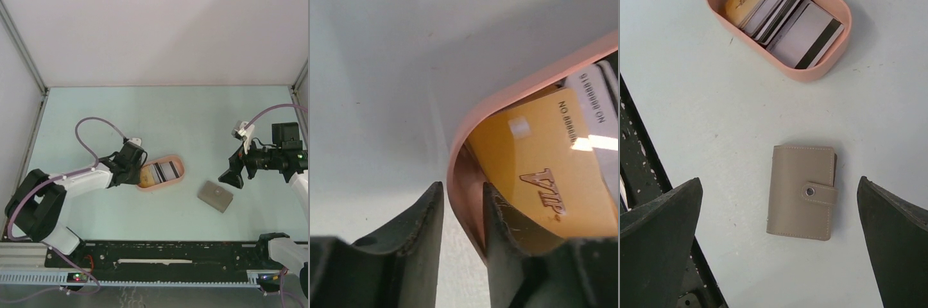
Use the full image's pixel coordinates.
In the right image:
the card holder located at (x=802, y=192) left or right of hand = Right.
the card holder located at (x=802, y=192) offset from the jaw tips along pointing direction = 8.0cm.
